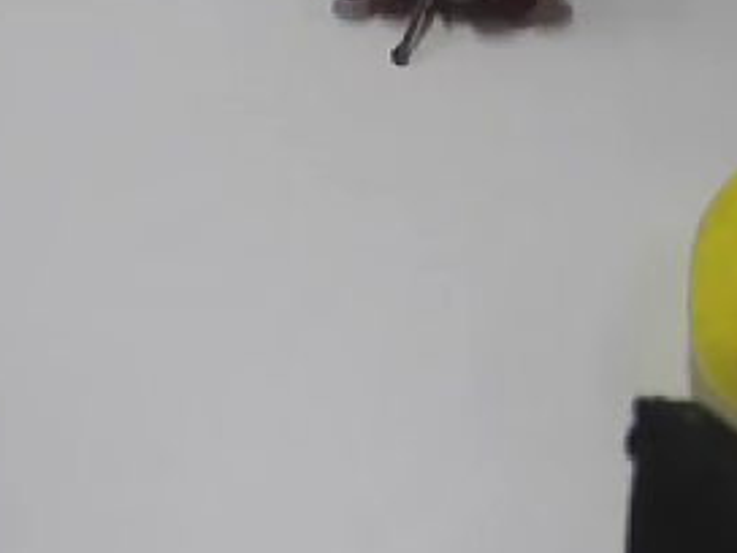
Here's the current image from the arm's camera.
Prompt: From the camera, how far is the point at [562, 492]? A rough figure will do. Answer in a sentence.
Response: The z-distance from the camera to the point at [562, 492] is 347 mm.

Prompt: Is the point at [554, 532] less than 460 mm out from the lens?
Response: Yes

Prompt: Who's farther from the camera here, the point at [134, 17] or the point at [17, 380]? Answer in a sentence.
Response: Depth comparison of the point at [134, 17] and the point at [17, 380]: the farther is the point at [134, 17].

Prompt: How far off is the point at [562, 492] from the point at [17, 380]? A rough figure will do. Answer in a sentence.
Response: The segment joining the point at [17, 380] and the point at [562, 492] has a length of 146 mm.

